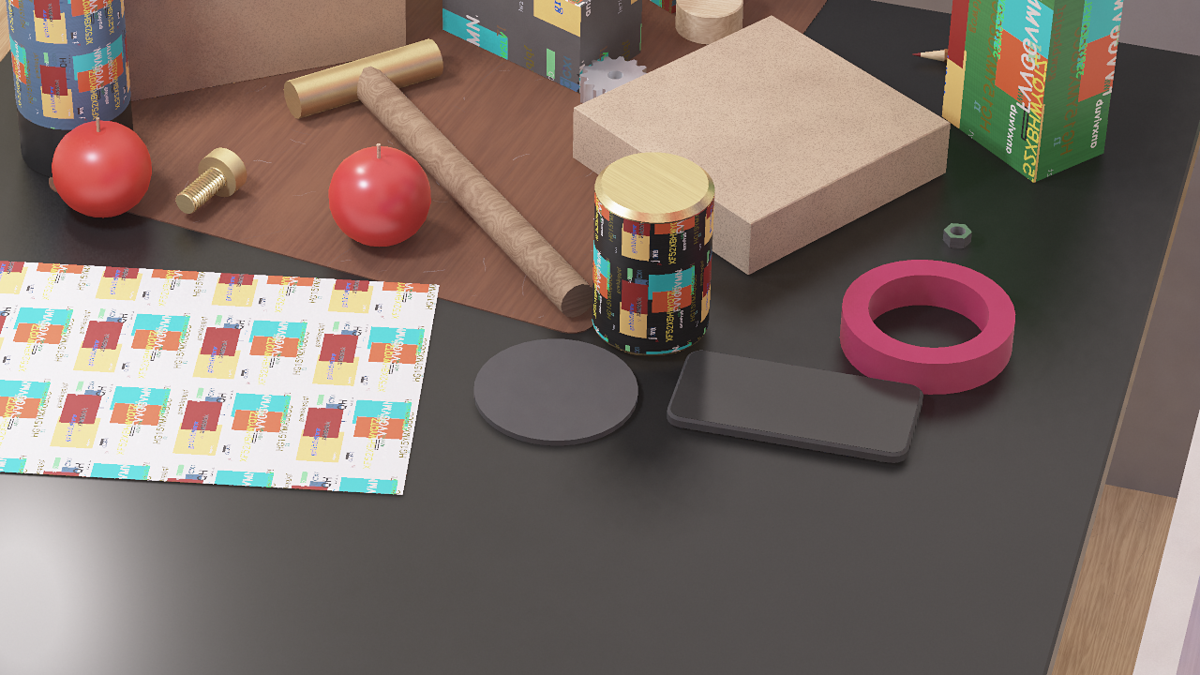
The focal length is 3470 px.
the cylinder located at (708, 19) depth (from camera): 2.45 metres
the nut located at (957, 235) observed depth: 2.27 metres
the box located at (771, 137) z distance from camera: 2.29 metres
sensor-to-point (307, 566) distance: 2.01 metres
